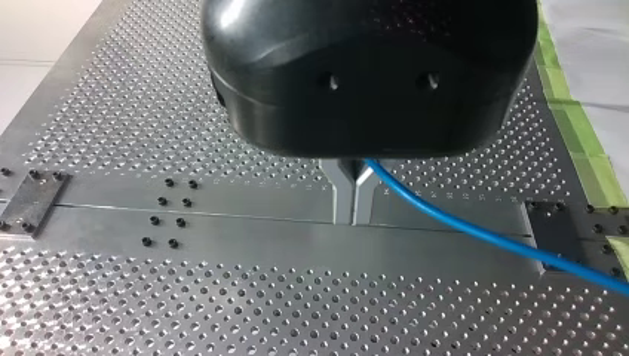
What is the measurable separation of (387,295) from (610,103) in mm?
511

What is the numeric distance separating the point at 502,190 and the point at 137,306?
454 mm

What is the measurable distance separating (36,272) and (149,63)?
1.293 feet

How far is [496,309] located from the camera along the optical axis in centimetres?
47.4

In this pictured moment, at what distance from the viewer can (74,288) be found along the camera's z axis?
1.569 feet

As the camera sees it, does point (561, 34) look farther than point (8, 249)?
Yes

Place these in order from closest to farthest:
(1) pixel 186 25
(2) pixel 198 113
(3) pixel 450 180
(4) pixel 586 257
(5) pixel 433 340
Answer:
(5) pixel 433 340 → (4) pixel 586 257 → (3) pixel 450 180 → (2) pixel 198 113 → (1) pixel 186 25

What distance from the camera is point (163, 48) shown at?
77.3cm

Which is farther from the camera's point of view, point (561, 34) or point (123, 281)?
point (561, 34)

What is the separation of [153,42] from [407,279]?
23.54 inches

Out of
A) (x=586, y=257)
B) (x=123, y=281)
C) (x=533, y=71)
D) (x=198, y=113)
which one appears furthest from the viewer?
(x=533, y=71)

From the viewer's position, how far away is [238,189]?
0.572m

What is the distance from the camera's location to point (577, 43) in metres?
0.821

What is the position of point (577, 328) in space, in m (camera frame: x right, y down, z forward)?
(0.265, 0.140, 0.464)

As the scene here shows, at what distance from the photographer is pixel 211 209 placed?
1.804 ft

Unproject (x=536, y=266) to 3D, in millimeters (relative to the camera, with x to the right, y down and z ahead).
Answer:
(244, 84, 509)

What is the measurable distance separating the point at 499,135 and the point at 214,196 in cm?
40.8

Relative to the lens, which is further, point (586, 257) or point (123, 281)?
point (586, 257)

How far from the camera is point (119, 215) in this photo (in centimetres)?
54.1

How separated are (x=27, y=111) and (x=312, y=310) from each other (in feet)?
1.704

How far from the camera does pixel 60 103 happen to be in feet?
2.205

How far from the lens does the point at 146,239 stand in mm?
517

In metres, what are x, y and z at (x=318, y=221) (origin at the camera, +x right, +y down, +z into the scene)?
(-0.002, 0.036, 0.542)
